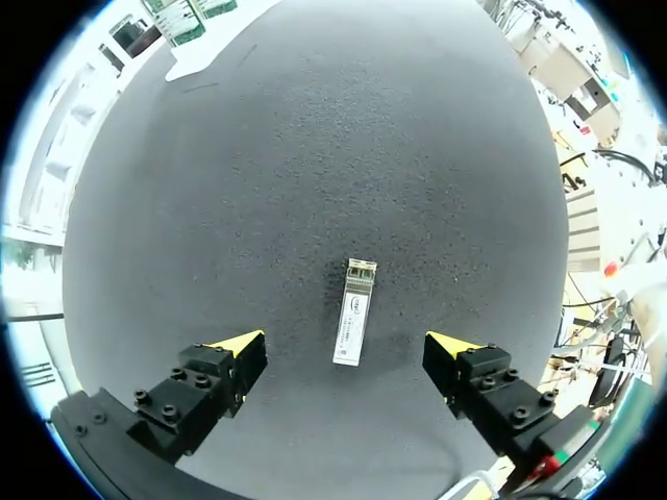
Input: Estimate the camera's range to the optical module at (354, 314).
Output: 10.8 centimeters
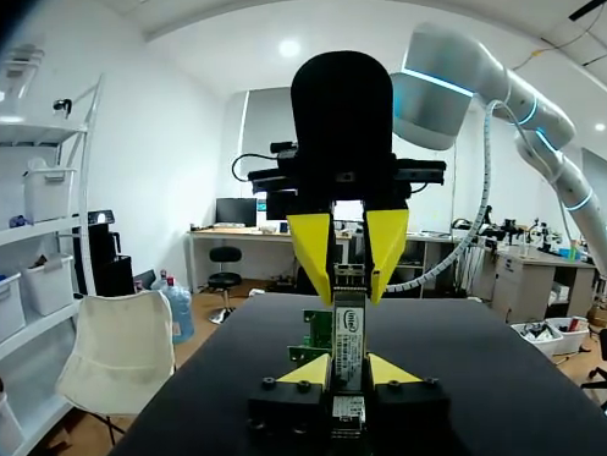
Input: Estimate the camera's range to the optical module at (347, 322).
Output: 10.2 centimeters
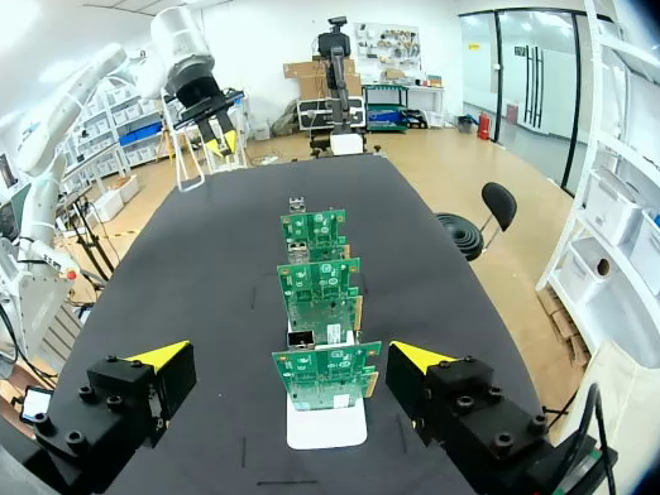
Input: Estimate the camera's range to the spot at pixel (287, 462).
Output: 19.4 centimeters
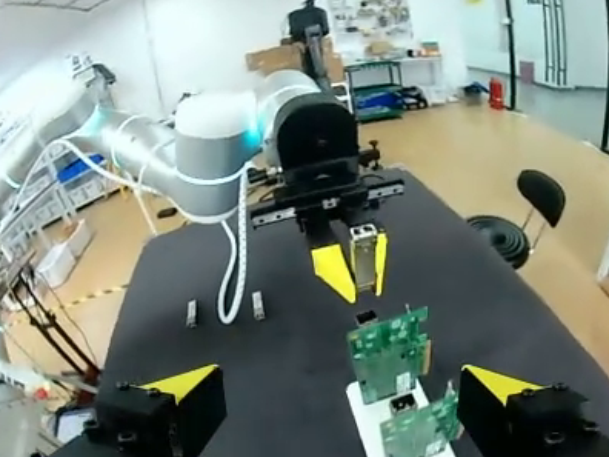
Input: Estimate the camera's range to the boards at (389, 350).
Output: 24.4 centimeters
